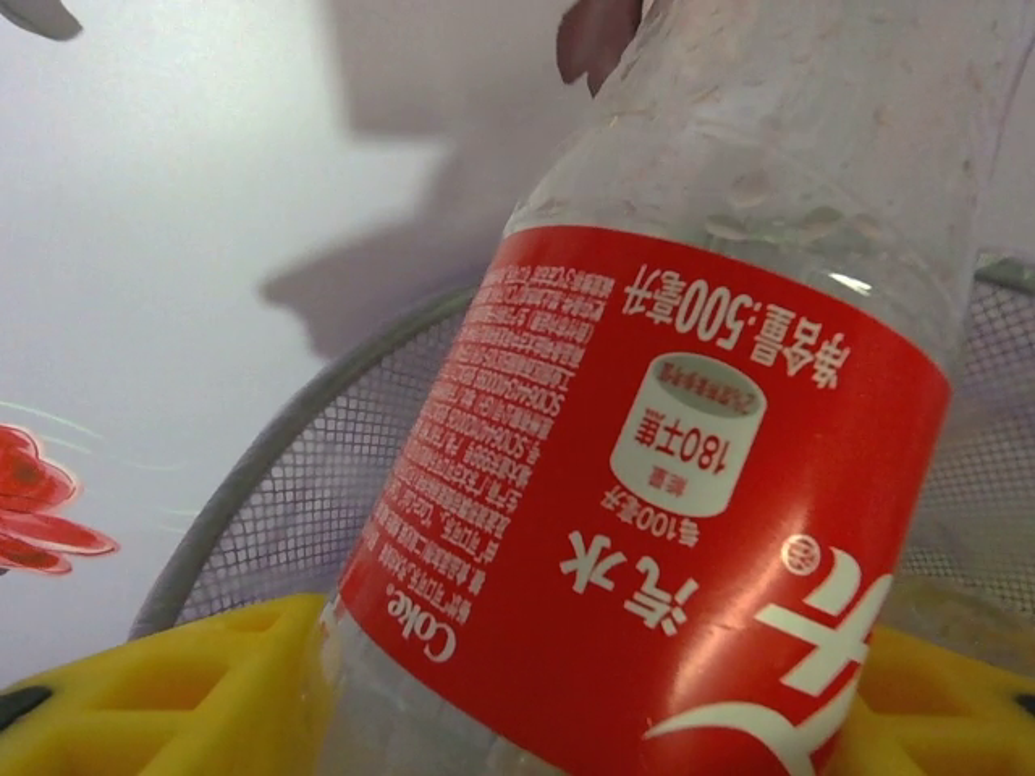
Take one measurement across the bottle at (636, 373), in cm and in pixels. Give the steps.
Physical span ≈ 5.4 cm
Edge pixels: (467, 320), (925, 465)
Apparent span = √((925 − 467)² + (465 − 320)²) = 480 px
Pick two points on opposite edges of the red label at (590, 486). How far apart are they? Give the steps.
Physical span ≈ 5.4 cm
Edge pixels: (423, 413), (877, 613)
Apparent span = √((877 − 423)² + (613 − 413)²) = 496 px
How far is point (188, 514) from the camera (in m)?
0.264
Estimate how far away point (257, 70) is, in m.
0.156
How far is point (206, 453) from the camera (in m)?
0.242
